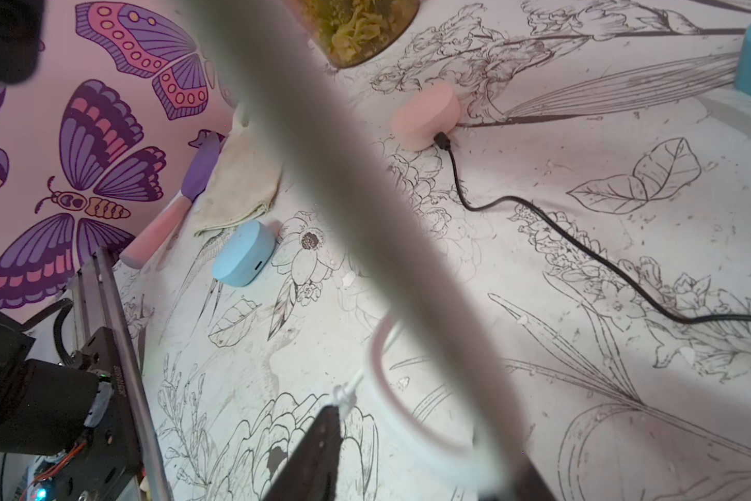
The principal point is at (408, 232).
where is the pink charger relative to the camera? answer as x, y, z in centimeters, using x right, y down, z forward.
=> [2.0, -8.3, 27.8]
